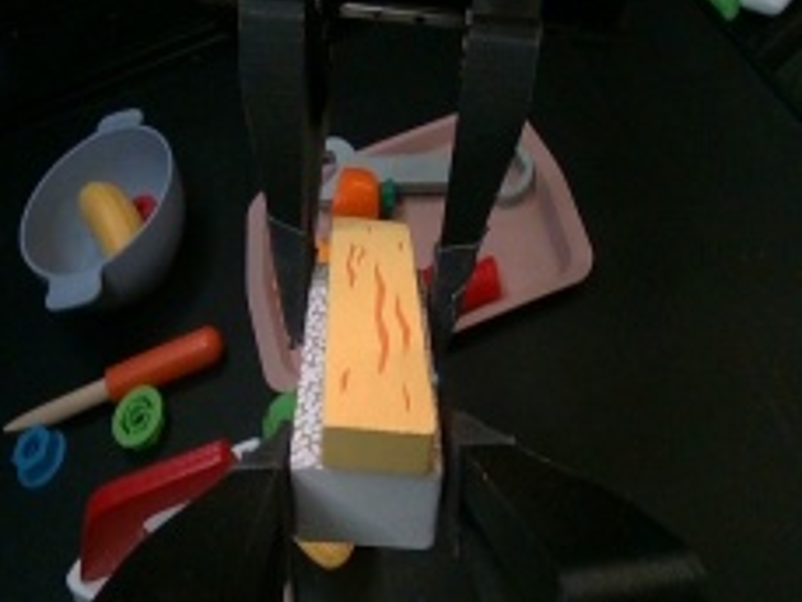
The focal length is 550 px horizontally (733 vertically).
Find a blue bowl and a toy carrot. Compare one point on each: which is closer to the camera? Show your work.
Blue bowl: at (50, 225), depth ≈ 44.7 cm
Toy carrot: at (124, 379), depth ≈ 38.3 cm
Comparison: 38.3 < 44.7
Answer: toy carrot
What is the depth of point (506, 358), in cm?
35.3
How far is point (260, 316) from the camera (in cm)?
39.7
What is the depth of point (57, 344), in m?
0.43
